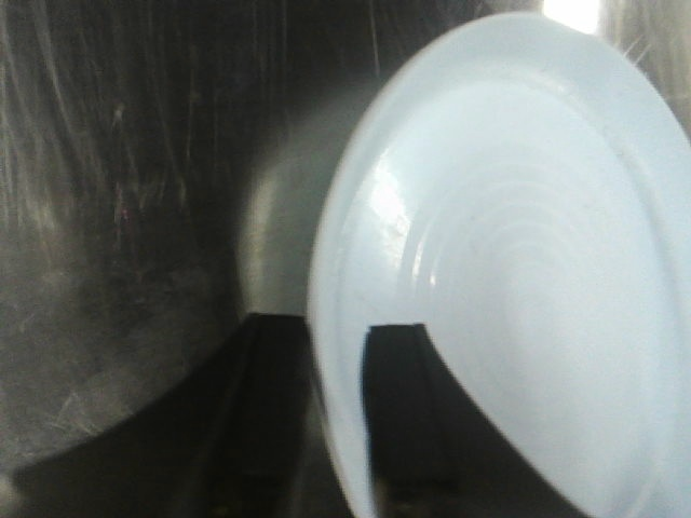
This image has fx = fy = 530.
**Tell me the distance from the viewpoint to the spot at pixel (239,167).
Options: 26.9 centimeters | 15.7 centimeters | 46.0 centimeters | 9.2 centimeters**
15.7 centimeters

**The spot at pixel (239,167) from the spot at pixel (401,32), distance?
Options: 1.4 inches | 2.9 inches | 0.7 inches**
2.9 inches

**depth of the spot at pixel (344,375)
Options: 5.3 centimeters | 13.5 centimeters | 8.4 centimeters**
13.5 centimeters

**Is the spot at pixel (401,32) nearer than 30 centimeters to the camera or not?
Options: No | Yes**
Yes

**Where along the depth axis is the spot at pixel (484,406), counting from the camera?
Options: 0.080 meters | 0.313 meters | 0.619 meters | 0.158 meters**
0.158 meters

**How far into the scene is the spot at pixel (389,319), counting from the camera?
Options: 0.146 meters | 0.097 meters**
0.146 meters

